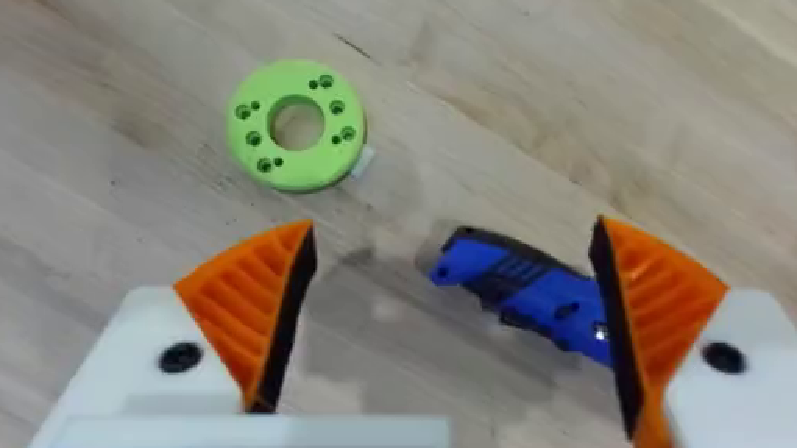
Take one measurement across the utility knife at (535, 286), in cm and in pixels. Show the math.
True size ≈ 5.1 cm
Endpoints: (516, 326), (551, 256)
Size in the image = √((551 - 516)² + (326 - 256)²) = 78 px
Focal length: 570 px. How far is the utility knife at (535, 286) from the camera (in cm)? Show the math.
Distance from the camera = focal length · true size / size in the image = 570 · 5.1 / 78 = 37.3 cm
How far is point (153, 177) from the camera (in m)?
0.379
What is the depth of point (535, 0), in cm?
43.3
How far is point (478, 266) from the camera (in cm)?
36.7
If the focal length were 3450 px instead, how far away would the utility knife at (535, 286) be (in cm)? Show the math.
Distance from the camera = focal length · true size / size in the image = 3450 · 5.1 / 78 = 225.6 cm
